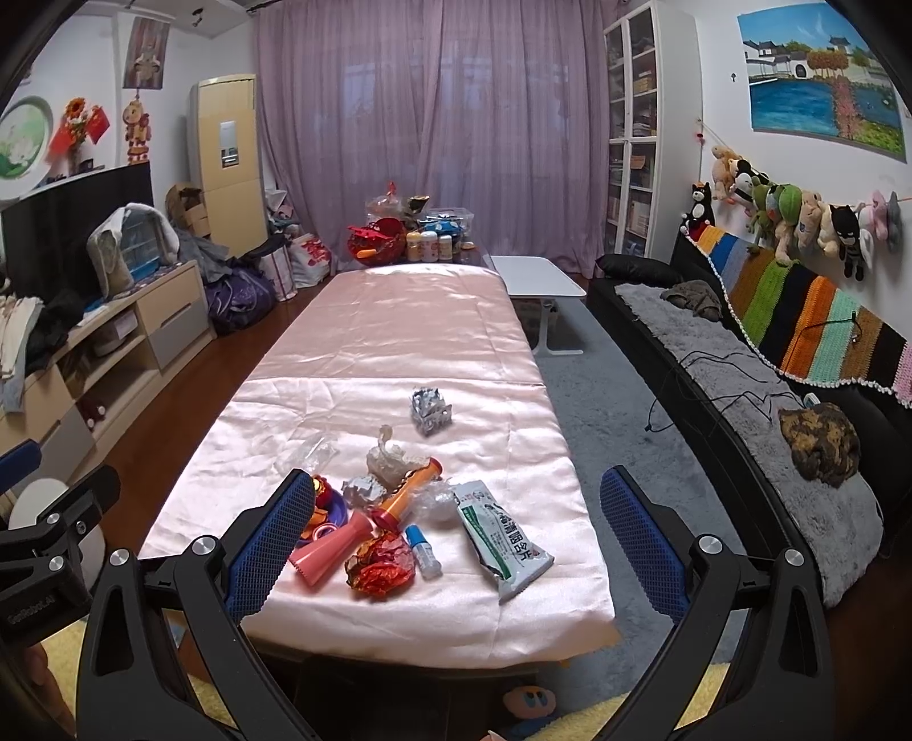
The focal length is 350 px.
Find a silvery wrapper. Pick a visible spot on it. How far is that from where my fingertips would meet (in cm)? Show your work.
Where the fingertips would meet: pixel (457, 472), depth ≈ 12.9 cm
Silvery wrapper: pixel (432, 412), depth ≈ 45.9 cm
Ahead = object depth - fingertip depth = 45.9 - 12.9 = 33.0 cm
Right of the fingertips ≈ -3.1 cm
Down from the fingertips ≈ 1.3 cm
Total distance = √(ahead² + right² + down²) = √(33.0² + (-3.1)² + 1.3²) = 33.2 cm
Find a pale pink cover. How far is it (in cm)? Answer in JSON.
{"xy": [381, 333], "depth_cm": 70.9}
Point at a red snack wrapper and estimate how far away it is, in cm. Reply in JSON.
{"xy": [381, 567], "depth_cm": 26.7}
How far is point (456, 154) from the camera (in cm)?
203.4
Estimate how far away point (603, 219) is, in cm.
219.0
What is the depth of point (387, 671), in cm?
23.6
